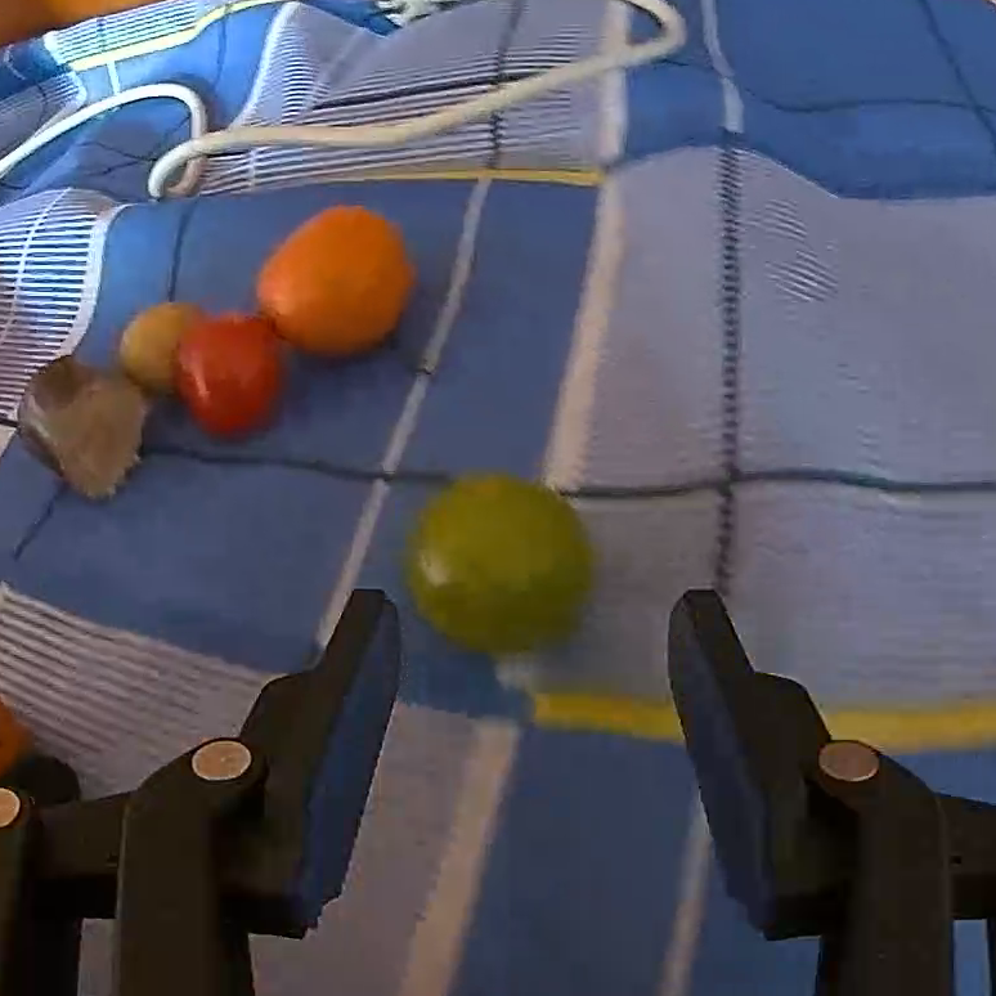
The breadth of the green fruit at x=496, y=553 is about 1.2 in.
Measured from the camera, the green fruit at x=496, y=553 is 5.1 in away.
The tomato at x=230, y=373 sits 7.2 in from the camera.
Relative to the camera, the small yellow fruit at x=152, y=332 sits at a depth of 7.6 in.
